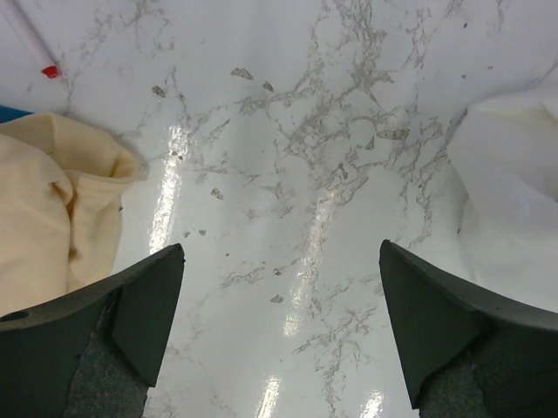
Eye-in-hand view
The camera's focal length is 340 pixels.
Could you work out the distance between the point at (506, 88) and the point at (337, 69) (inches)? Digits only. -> 5.6
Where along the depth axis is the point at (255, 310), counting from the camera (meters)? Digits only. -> 0.294
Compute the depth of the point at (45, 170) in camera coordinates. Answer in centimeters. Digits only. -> 20.0
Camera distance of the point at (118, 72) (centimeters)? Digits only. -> 24.0
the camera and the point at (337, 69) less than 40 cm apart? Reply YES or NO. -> YES
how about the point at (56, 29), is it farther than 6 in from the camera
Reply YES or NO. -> YES
